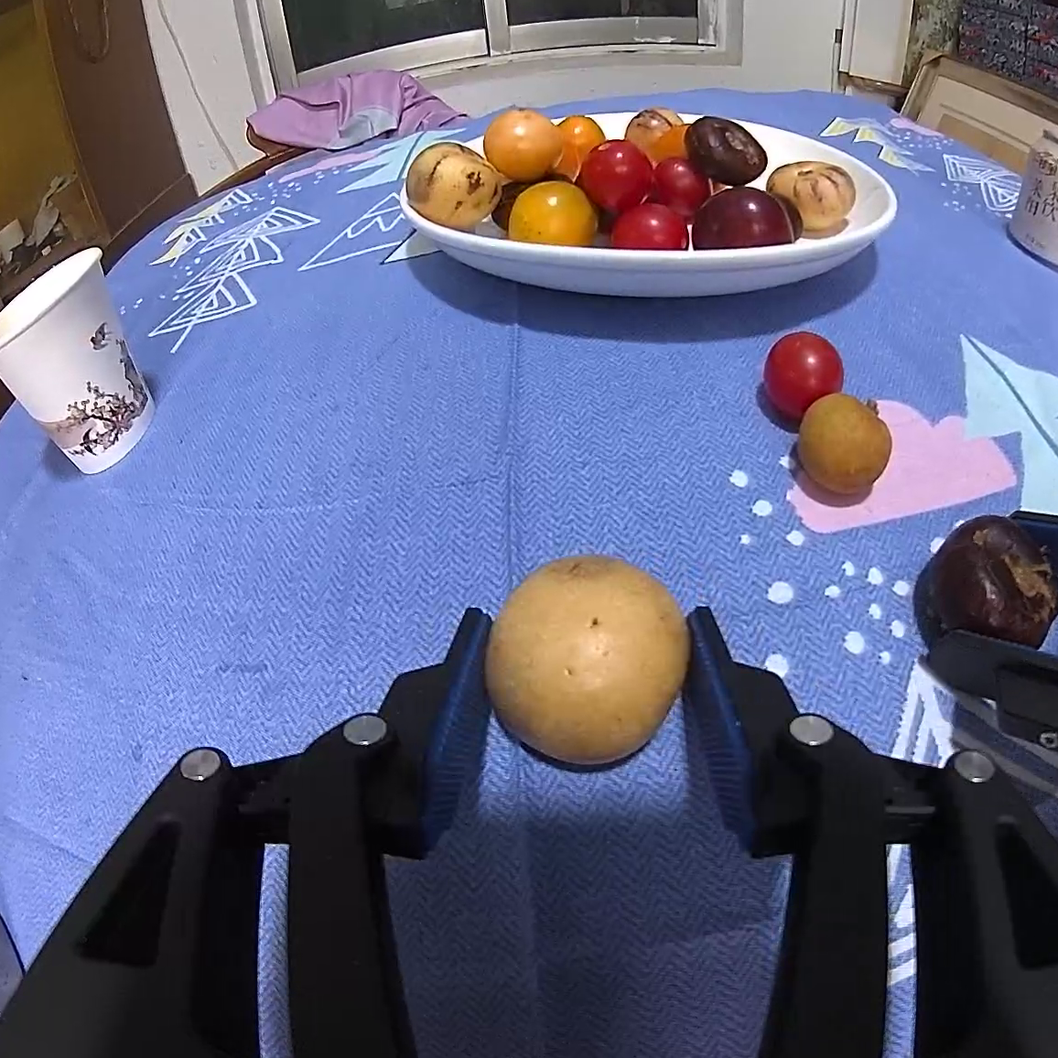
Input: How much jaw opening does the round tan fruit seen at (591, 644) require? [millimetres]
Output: 38
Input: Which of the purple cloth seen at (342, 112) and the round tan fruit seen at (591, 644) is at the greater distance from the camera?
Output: purple cloth
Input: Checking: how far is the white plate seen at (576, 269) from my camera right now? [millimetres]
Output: 187
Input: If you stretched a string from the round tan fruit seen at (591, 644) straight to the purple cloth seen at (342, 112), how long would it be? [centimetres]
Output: 109.5
